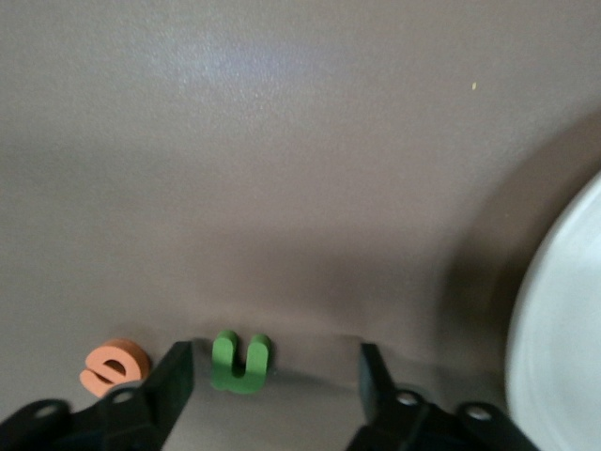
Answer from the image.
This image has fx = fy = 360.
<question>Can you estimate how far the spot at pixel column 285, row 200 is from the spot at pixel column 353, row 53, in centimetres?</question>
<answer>Approximately 6.2 centimetres</answer>
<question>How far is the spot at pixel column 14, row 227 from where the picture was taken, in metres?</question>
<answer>Approximately 0.152 metres</answer>
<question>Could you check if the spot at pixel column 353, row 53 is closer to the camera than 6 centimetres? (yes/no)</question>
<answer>No</answer>
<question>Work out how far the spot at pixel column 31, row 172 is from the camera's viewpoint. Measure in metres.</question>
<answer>Approximately 0.149 metres</answer>
